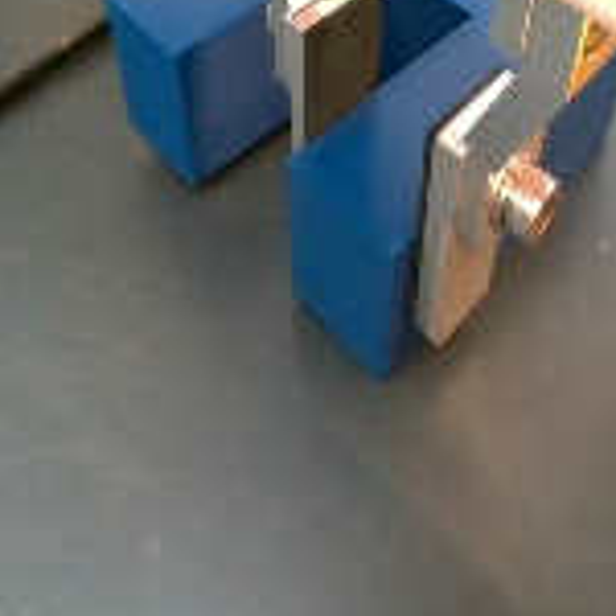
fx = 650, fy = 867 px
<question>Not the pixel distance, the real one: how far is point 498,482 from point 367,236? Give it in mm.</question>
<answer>49 millimeters</answer>
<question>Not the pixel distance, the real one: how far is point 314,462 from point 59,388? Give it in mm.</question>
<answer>61 millimeters</answer>
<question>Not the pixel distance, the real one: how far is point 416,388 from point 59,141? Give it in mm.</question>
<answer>128 millimeters</answer>
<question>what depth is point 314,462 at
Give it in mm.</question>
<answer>133 millimeters</answer>
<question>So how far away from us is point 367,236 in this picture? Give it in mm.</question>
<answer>144 millimeters</answer>
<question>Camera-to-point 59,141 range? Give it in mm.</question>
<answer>204 millimeters</answer>
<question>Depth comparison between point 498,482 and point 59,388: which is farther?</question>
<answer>point 59,388</answer>
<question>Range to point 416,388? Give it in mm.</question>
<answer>143 millimeters</answer>
